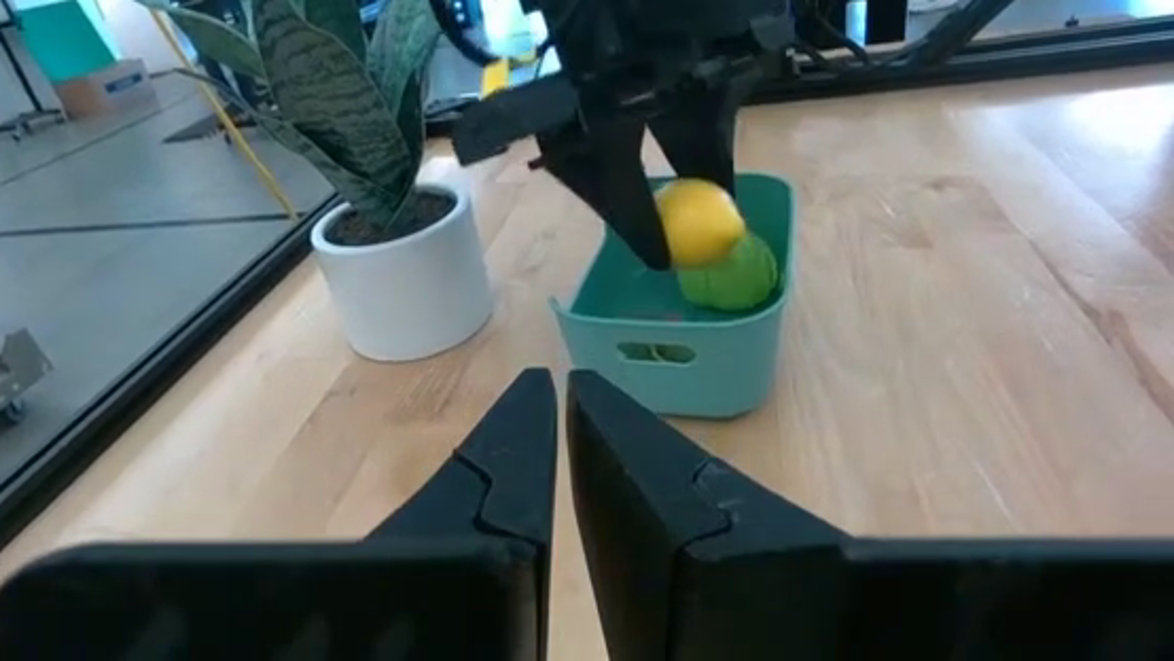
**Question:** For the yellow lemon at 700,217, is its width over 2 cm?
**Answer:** Yes.

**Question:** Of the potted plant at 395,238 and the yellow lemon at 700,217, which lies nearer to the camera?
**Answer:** yellow lemon

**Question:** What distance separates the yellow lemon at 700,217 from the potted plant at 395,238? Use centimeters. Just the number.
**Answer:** 17.1

